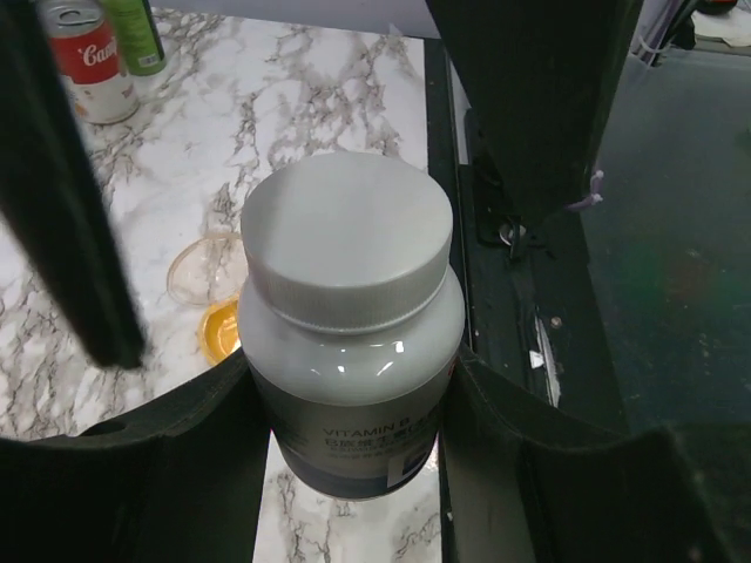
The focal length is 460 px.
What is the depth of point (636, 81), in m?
0.630
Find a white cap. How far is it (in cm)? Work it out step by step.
Pixel: (345, 229)
Opposite edges: (243, 242), (450, 242)
Size in the image = 450 - 243 = 207 px
Actual size: about 3.5 cm
Depth = focal length * actual size / size in the image = 460 * 3.5 / 207 = 7.8 cm
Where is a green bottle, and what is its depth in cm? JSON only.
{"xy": [132, 20], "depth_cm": 47.9}
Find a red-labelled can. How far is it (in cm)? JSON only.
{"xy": [97, 79], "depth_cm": 44.5}
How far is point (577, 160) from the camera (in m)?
0.082
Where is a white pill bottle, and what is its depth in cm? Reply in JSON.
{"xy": [350, 313], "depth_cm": 7.5}
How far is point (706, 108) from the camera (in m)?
0.614
